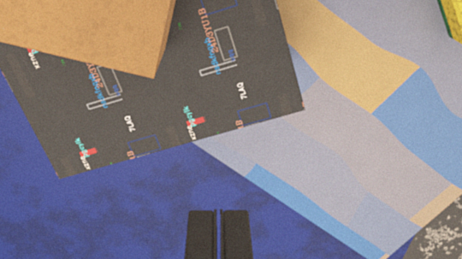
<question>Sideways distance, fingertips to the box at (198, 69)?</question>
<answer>Maybe 0.4 inches left.</answer>
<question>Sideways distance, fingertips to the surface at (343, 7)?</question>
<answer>Maybe 3.2 inches right.</answer>
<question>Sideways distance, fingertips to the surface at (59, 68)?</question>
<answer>Maybe 3.1 inches left.</answer>
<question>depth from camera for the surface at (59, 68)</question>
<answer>It's about 9.2 inches away.</answer>
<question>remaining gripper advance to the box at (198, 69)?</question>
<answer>5.0 inches from the fingertips.</answer>
